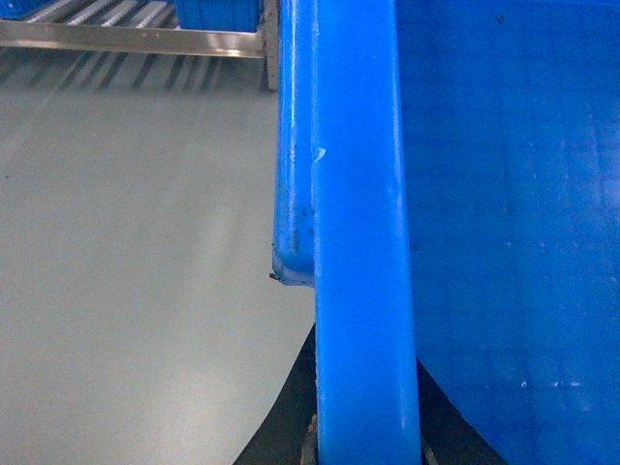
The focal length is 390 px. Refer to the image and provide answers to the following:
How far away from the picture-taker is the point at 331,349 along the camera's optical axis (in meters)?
0.062

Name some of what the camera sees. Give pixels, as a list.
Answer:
- small blue crate (217, 13)
- silver shelf (127, 39)

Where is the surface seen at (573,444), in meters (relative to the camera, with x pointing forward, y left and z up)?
(0.210, -0.138, -0.111)

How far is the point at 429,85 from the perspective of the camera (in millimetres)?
243

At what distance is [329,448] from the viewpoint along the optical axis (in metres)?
0.061

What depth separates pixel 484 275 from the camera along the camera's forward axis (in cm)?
22.2

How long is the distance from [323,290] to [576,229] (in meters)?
0.232

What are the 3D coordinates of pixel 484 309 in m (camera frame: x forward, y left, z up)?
(0.217, -0.092, -0.038)

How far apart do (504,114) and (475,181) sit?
5.1cm

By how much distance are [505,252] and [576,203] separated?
5.9 cm

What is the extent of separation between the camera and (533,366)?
0.703 ft

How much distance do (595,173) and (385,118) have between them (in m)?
0.238

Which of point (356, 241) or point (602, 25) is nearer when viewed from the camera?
point (356, 241)

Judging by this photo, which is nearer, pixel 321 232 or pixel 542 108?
pixel 321 232

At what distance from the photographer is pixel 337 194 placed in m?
0.066

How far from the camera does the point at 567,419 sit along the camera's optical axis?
0.211m

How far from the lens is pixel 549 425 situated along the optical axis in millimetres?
209
